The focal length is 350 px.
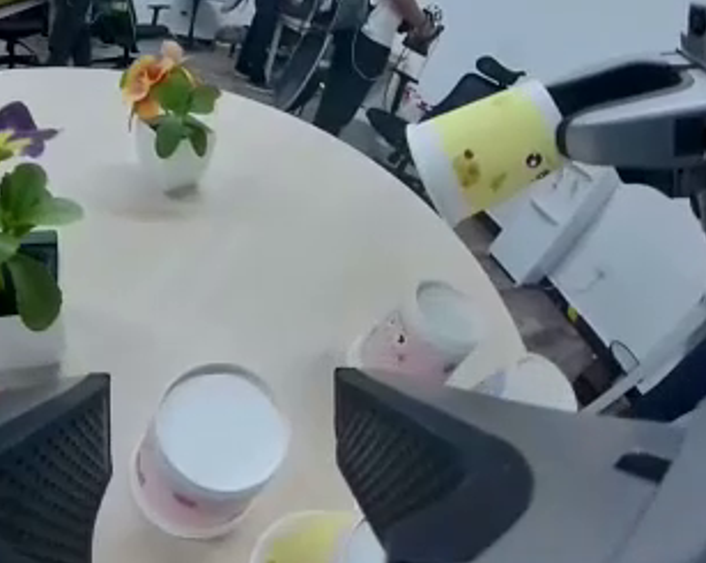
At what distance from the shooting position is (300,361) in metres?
0.264

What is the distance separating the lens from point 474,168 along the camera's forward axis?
0.194 meters

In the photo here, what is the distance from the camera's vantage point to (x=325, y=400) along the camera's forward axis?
251 mm

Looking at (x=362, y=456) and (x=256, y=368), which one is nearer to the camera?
(x=362, y=456)

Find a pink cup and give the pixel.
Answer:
[208, 456]

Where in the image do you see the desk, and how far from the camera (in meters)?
(256,214), 0.365 meters

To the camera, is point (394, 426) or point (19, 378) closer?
point (394, 426)

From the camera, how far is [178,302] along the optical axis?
0.805 feet

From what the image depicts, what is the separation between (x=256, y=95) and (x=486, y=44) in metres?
2.039

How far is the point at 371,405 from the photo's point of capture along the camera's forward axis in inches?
3.39

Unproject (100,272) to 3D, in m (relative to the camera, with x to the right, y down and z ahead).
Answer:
(-0.194, 0.000, 0.224)

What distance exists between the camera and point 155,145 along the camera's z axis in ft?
0.841

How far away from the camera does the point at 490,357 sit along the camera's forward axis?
0.361 meters

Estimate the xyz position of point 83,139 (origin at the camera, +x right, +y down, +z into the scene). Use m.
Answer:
(-0.332, -0.175, 0.322)

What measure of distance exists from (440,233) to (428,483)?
46.2 cm

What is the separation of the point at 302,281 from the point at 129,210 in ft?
0.602

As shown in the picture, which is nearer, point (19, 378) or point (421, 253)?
point (19, 378)

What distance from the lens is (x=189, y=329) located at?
0.771 feet

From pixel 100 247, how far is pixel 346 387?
257 millimetres
